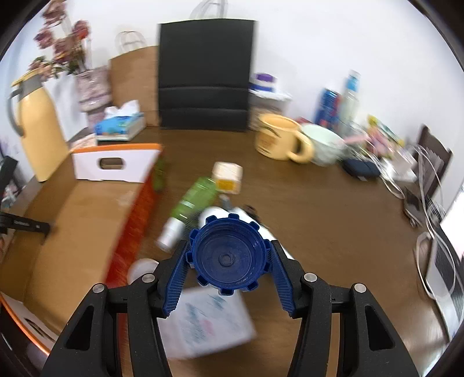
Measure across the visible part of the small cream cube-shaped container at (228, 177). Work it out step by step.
Actual size ≈ 4.9 cm
Edges: (211, 176), (241, 180)
Apparent size = √((241 − 211)² + (180 − 176)²) = 30 px
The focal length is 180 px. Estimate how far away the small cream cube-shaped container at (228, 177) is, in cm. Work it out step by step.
Depth = focal length × actual size / apparent size = 180 × 4.9 / 30 = 29.4 cm
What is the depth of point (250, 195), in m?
0.297
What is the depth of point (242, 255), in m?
0.116
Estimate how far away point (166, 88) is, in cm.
39.4
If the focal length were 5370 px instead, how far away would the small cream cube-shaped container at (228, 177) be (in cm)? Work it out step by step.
Depth = focal length × actual size / apparent size = 5370 × 4.9 / 30 = 877.1 cm
